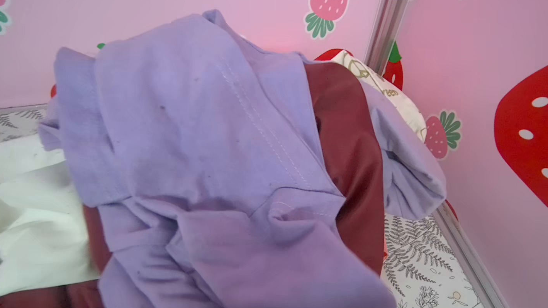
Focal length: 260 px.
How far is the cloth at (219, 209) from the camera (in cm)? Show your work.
Real span ≈ 14.0 cm
Endpoints: (112, 251), (324, 170)
Apparent span = √((324 - 112)² + (251 - 170)²) = 227 px
Depth = focal length × real span / apparent span = 260 × 14.0 / 227 = 16.0 cm
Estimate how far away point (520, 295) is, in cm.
31.8
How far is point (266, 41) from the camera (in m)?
0.44
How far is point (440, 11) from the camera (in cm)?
36.8
